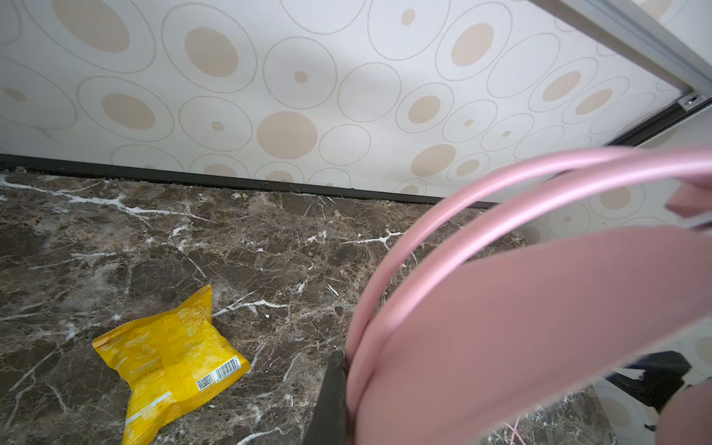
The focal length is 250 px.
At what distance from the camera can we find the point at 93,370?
0.981ft

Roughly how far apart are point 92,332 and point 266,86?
0.38m

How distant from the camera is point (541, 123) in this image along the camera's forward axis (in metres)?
0.53

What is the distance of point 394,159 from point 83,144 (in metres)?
0.54

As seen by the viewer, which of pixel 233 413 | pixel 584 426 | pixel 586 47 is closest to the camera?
pixel 233 413

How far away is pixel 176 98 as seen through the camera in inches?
13.86

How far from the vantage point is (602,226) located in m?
0.64

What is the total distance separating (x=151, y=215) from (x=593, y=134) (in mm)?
921

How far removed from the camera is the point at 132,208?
1.277ft

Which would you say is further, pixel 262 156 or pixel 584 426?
pixel 584 426

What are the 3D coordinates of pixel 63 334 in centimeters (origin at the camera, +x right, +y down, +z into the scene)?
(-35.2, 12.7, 30.2)

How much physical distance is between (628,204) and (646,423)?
46.8 cm

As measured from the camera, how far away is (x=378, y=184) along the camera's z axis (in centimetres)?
62.1

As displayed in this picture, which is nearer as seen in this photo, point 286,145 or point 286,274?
point 286,274

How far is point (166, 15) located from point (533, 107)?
59.3 cm

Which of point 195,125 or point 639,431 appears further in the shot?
point 639,431

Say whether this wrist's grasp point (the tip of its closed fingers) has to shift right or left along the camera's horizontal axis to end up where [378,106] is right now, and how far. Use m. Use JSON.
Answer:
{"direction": "right", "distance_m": 0.045}

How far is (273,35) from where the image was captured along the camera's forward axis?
0.31 m

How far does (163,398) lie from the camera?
0.890ft

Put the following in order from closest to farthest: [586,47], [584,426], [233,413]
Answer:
[233,413] → [586,47] → [584,426]

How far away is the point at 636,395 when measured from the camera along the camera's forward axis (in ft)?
0.93

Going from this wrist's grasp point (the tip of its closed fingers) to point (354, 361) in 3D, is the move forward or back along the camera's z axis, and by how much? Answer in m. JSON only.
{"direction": "back", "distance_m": 0.019}

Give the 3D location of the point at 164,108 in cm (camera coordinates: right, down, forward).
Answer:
(-27.4, -15.5, 36.1)

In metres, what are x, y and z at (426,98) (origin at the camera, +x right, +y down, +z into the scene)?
(0.126, -0.199, 0.426)

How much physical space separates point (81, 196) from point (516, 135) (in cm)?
80.0

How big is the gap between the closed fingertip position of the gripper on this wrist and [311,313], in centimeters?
34.9

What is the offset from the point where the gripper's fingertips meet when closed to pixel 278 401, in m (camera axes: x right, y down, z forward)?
(-0.105, 0.188, 0.260)
